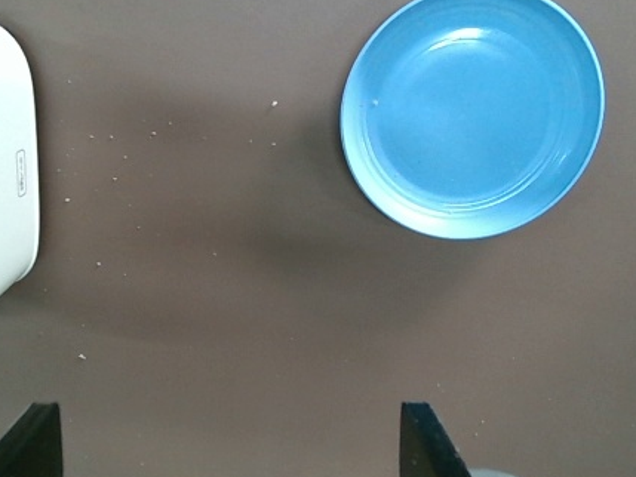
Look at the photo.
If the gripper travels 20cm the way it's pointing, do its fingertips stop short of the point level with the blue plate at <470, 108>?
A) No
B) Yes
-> B)
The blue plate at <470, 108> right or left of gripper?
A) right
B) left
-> A)
